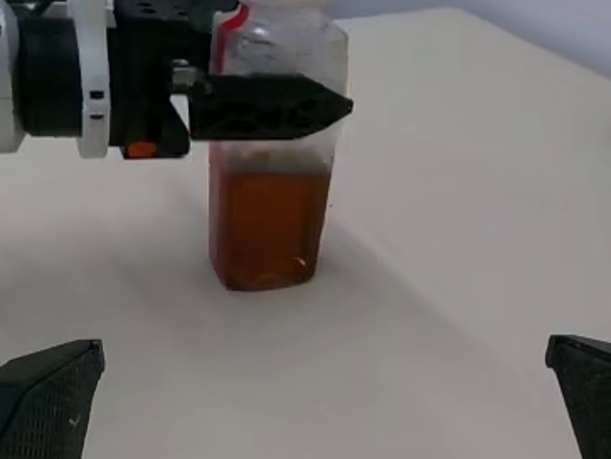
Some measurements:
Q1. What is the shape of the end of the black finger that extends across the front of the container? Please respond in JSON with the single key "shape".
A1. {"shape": "pointed"}

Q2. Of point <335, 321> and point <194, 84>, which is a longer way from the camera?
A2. point <335, 321>

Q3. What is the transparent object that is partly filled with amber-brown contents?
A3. A bottle of liquid

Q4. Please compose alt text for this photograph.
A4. A black and white robotic gripper is positioned at a clear container of brown liquid on a pale surface.

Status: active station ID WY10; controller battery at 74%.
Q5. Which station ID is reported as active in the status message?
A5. The active station ID is WY10.

